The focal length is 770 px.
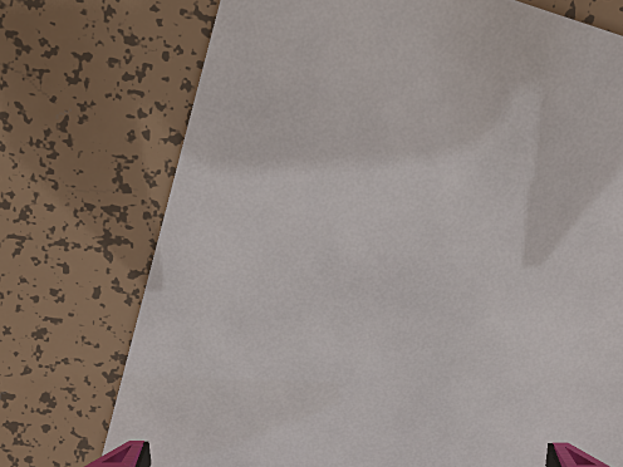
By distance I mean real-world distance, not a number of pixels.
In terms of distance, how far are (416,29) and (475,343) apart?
0.257 ft

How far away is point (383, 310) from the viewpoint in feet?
0.62

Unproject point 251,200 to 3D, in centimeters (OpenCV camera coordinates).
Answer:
(-1.4, -0.8, 18.0)

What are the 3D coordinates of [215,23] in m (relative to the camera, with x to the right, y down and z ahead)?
(-0.021, -0.045, 0.167)

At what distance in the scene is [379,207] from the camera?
18.1 centimetres

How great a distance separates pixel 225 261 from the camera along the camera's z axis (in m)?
0.18

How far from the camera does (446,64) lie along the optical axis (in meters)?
0.17

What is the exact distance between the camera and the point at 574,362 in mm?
195

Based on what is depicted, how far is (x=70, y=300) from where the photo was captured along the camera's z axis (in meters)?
0.19

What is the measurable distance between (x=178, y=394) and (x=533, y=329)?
0.09 m

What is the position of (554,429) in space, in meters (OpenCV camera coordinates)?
(0.063, 0.051, 0.202)

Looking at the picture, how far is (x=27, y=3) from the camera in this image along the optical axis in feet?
0.55

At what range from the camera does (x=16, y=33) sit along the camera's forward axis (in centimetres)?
16.8

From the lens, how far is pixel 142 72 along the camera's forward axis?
17.1 centimetres
